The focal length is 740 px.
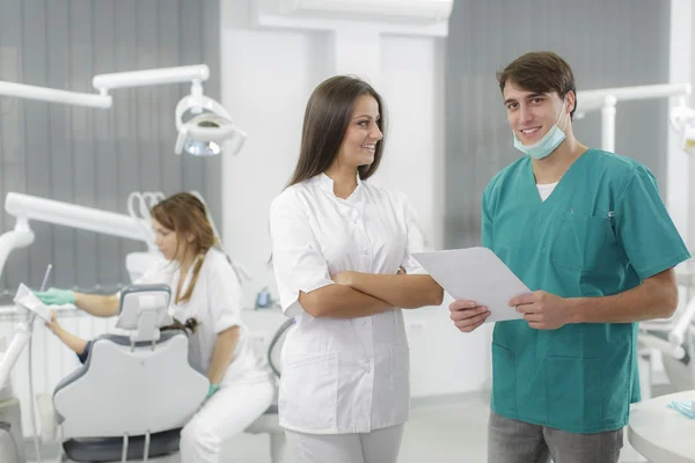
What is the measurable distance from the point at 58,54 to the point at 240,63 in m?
0.88

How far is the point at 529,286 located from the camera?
1509 mm

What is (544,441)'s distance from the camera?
155 cm

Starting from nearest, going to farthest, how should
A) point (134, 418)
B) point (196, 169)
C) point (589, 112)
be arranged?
point (134, 418), point (196, 169), point (589, 112)

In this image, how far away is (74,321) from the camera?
3455mm

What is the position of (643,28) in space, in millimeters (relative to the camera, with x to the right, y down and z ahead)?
(1790, -1230, 4496)

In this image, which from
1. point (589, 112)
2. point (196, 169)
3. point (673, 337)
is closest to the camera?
point (673, 337)

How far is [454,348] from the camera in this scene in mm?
4234

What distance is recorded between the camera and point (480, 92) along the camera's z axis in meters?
4.23

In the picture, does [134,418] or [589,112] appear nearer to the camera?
[134,418]

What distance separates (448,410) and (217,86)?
2146 millimetres

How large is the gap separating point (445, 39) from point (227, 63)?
1255 millimetres

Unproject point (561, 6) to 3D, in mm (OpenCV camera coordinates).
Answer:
(1253, -1321, 4359)

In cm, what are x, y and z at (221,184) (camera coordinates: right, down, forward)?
(-65, -24, 385)

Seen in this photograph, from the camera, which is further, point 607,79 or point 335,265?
point 607,79

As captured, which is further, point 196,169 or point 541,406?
point 196,169

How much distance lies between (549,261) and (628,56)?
3460mm

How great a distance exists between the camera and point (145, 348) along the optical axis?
2.03m

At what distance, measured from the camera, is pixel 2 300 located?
3.48 meters

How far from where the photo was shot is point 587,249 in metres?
1.44

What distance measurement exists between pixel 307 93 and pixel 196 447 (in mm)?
2289

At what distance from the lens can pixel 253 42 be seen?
3.88 meters

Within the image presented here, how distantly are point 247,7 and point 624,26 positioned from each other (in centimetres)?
228
